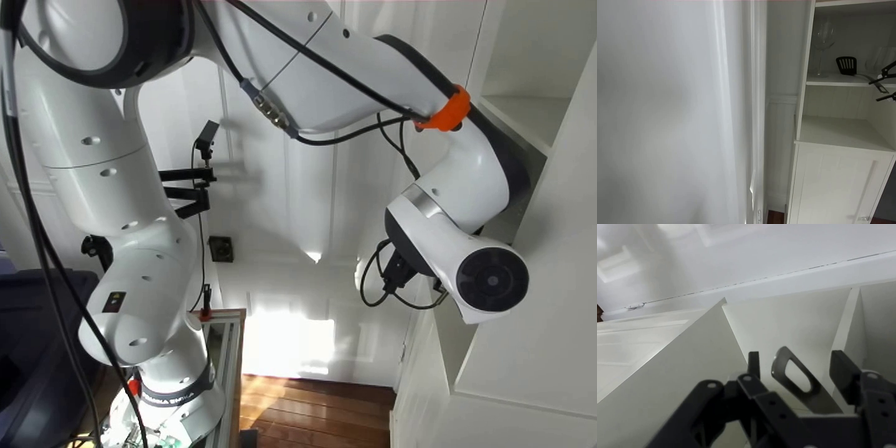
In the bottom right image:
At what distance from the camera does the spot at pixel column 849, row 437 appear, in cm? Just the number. 8.3
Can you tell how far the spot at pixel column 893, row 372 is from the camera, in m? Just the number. 0.374
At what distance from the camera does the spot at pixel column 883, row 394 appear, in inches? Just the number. 3.9
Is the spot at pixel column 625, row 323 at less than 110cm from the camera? yes
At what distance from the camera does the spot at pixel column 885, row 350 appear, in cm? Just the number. 35.7
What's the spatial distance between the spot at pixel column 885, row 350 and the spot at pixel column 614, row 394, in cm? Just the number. 39.3
